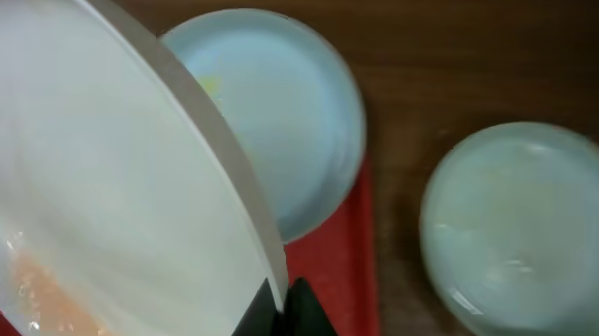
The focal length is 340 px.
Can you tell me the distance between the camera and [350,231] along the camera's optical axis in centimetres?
27.9

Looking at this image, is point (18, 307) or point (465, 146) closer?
point (18, 307)

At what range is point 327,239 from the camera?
0.907 ft

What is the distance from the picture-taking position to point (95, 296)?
5.85 inches

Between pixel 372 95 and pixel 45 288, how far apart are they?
0.268 m

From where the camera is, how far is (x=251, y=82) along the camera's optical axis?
29.2cm

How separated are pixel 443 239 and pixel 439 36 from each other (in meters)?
0.186

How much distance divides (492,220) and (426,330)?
0.346ft

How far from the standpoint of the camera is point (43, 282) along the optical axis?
0.499 ft

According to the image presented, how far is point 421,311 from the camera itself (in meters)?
0.271

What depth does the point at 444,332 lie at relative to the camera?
0.270 meters

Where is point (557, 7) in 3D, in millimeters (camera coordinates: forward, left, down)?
(328, -245, -153)

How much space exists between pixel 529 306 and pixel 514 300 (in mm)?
12

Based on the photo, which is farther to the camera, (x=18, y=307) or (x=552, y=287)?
(x=552, y=287)

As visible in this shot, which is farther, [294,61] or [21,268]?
[294,61]

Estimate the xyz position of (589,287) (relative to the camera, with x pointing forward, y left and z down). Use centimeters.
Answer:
(27.3, -22.9, 9.5)

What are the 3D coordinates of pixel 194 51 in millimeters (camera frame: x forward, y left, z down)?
(297, 94, -105)

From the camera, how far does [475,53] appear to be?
31.6cm

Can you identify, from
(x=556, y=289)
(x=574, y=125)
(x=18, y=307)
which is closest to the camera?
(x=18, y=307)

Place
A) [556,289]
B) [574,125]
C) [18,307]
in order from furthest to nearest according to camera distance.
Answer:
[574,125] > [556,289] > [18,307]

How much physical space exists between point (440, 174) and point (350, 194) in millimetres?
76

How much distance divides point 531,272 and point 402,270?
10.3cm

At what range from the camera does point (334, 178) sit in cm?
27.9
